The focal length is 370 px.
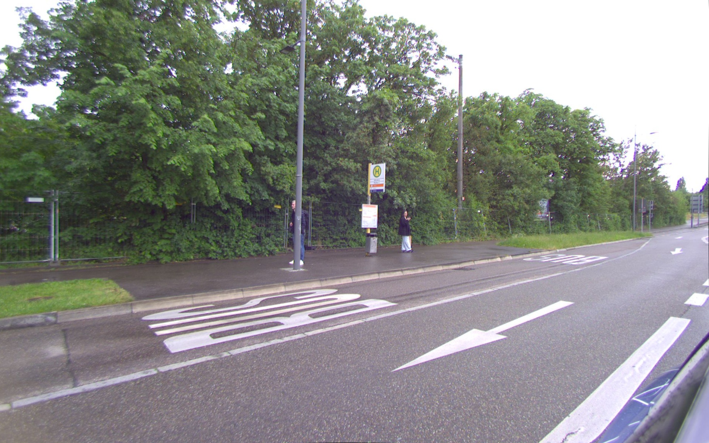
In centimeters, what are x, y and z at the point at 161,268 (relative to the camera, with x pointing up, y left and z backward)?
(-131, 505, -984)

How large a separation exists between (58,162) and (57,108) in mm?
2072

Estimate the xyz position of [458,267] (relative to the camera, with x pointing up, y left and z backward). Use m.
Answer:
(-1.64, -3.74, -12.58)

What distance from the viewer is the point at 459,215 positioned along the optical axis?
23255mm

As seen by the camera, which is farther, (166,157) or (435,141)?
(435,141)

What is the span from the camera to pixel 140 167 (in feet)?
33.5

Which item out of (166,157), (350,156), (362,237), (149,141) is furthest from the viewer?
(362,237)

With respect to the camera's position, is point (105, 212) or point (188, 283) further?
point (105, 212)

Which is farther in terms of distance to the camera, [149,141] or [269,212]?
[269,212]

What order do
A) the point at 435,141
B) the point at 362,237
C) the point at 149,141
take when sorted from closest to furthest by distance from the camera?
the point at 149,141 < the point at 362,237 < the point at 435,141

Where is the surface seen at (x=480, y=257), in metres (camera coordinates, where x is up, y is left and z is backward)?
(-1.44, -4.90, -13.72)

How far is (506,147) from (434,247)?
47.7ft

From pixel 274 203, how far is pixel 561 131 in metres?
29.3

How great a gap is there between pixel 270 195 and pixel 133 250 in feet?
15.3

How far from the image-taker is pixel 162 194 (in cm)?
988

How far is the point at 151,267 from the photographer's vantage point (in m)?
10.0

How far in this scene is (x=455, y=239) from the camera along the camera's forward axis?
21.4 m

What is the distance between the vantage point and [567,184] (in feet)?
110

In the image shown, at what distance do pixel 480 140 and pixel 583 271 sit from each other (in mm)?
19093

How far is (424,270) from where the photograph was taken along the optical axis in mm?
11387

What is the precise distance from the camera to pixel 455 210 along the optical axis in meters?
22.1

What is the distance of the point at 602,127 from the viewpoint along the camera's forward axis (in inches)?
1429

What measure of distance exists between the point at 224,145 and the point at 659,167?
6411cm
